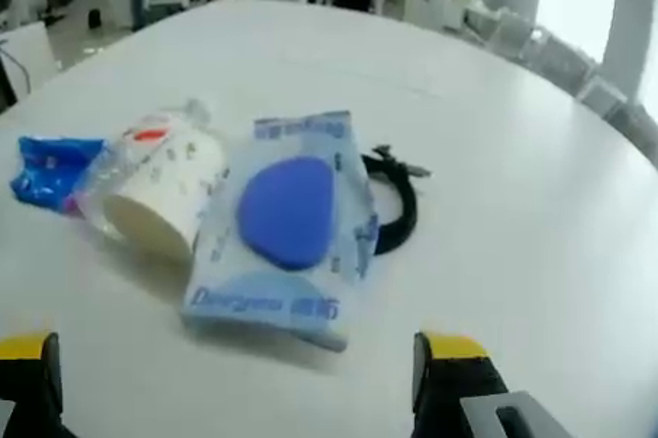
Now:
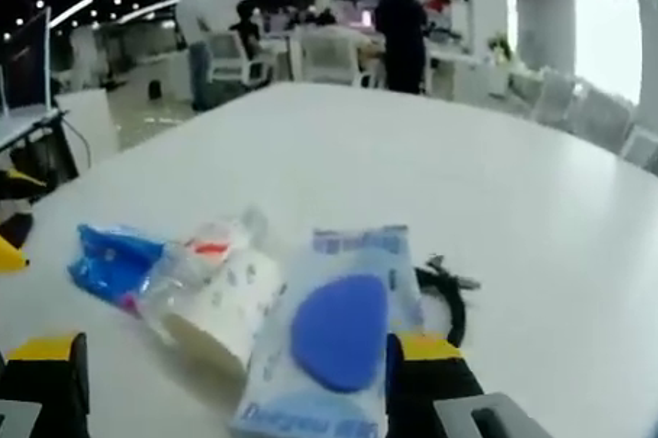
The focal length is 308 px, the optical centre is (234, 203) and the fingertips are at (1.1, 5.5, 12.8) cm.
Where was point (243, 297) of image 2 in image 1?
[184, 173]
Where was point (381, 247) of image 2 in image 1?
[325, 132]
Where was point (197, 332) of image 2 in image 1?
[138, 210]
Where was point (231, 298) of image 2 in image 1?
[170, 173]
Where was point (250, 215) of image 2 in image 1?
[190, 105]
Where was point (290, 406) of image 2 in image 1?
[242, 288]
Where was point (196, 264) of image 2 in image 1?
[135, 152]
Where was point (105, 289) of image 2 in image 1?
[48, 196]
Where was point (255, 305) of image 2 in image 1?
[197, 182]
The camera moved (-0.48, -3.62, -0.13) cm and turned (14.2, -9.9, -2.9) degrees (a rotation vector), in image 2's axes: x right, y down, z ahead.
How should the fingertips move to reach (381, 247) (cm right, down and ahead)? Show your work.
In image 1: (325, 132)
Lens distortion: too large to triangulate
Depth ~ 26.7 cm
Right of the camera ~ 14.1 cm
Down from the camera ~ 4.2 cm
From the fingertips = (right, down, depth) - fingertips = (14.1, 4.2, 26.7) - (1.1, 5.5, 12.8) = (13.0, -1.3, 13.9) cm
Between the fingers? no
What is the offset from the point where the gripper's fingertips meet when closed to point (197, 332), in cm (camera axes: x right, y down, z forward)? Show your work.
In image 1: (138, 210)
Lens distortion: too large to triangulate
Depth ~ 19.1 cm
Right of the camera ~ -2.4 cm
Down from the camera ~ 8.6 cm
From the fingertips = (right, down, depth) - fingertips = (-2.4, 8.6, 19.1) - (1.1, 5.5, 12.8) = (-3.5, 3.1, 6.3) cm
Between the fingers? no
